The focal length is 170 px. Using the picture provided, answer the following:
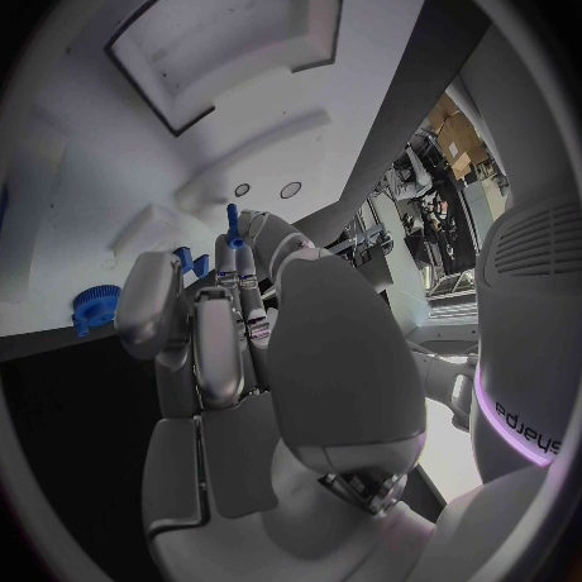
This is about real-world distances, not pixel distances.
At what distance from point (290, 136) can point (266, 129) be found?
1.6cm

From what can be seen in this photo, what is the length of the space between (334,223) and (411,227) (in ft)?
9.947

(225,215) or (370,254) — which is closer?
(225,215)

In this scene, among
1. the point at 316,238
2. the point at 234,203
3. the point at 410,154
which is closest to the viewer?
the point at 234,203

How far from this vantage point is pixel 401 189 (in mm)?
2034

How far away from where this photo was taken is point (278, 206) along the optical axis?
0.571ft

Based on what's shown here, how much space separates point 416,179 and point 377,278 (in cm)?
155.4

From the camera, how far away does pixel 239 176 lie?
10.2 centimetres

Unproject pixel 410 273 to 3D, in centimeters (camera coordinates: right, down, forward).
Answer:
(231.6, -26.3, 282.6)

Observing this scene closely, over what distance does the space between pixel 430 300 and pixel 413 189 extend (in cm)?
191.8

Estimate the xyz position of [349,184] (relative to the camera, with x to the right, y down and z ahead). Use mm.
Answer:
(85, -123, 219)

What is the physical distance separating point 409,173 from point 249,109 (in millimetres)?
3138

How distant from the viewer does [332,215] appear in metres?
0.320

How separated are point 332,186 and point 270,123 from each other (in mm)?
136

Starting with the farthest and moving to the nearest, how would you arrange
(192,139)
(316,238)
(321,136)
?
1. (316,238)
2. (321,136)
3. (192,139)

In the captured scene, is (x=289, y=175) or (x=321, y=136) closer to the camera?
(x=321, y=136)

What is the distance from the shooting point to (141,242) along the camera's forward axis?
0.316ft

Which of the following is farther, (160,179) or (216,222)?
(216,222)

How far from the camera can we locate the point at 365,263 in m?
1.455

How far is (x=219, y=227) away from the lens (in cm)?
14.8

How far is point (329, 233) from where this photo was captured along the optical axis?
45.8 centimetres

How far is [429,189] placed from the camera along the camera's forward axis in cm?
184.2

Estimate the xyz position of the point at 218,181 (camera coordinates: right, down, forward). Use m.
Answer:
(-0.047, -0.057, 0.096)
